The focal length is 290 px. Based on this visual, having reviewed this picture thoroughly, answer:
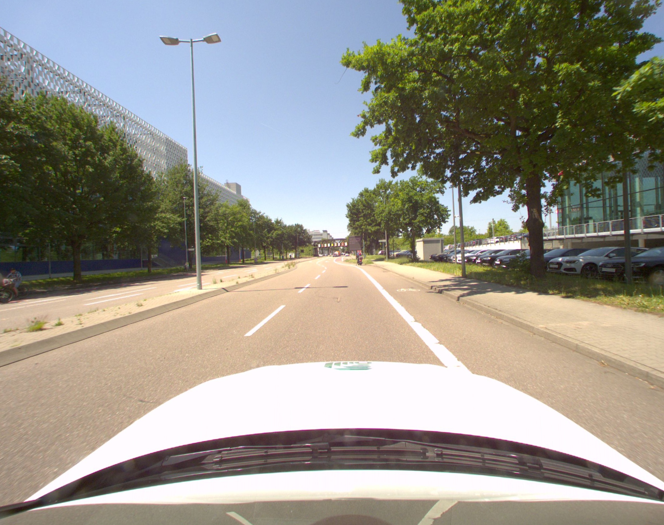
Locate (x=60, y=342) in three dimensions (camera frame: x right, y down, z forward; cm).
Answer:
(-472, 137, 537)

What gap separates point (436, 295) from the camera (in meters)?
9.89

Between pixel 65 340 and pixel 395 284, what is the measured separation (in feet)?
36.7

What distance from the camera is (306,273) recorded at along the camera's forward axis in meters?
22.7

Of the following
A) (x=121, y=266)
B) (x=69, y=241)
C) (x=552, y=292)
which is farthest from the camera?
(x=121, y=266)

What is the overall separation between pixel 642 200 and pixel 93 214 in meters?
73.3

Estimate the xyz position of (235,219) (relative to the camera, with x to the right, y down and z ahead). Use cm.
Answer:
(-2026, -913, 6283)

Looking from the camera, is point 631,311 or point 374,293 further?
point 374,293

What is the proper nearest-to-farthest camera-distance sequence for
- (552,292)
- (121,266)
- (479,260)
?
(552,292)
(479,260)
(121,266)

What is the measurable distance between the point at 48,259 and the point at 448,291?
4198cm

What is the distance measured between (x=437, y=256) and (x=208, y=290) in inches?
1051

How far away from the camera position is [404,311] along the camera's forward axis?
24.2 ft

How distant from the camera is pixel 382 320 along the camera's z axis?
6610 mm

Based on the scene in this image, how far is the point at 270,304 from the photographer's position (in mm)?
9093

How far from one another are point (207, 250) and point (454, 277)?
188 feet

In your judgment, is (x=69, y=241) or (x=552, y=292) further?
(x=69, y=241)

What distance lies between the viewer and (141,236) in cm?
3428

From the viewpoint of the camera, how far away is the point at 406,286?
41.5ft

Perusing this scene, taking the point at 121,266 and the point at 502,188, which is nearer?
the point at 502,188

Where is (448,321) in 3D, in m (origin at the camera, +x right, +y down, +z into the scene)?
(2.53, 1.26, 6.28)

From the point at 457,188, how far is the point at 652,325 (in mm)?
10024

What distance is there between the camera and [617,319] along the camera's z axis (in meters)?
5.16

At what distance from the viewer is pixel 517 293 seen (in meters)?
8.46
